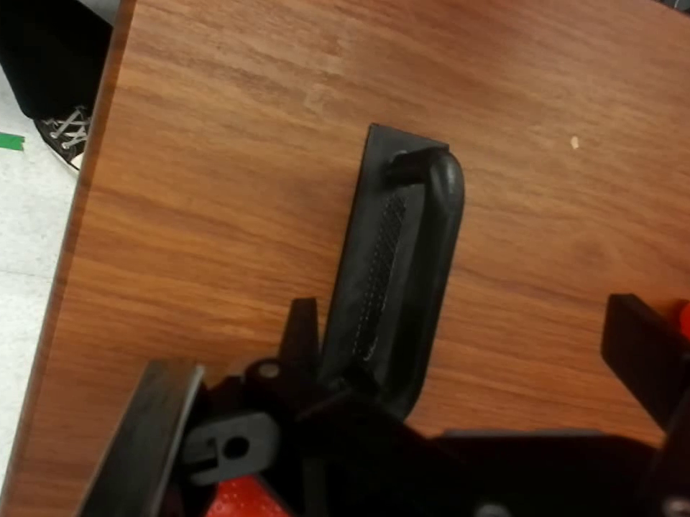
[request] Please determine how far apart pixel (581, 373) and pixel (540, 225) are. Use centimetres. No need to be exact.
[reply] 7
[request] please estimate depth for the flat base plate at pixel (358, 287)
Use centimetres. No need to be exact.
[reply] 21
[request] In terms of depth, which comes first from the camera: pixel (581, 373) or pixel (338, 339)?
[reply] pixel (338, 339)
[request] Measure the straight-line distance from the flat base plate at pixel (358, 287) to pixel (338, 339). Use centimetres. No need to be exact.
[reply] 2
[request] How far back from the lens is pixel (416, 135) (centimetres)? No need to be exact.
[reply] 21
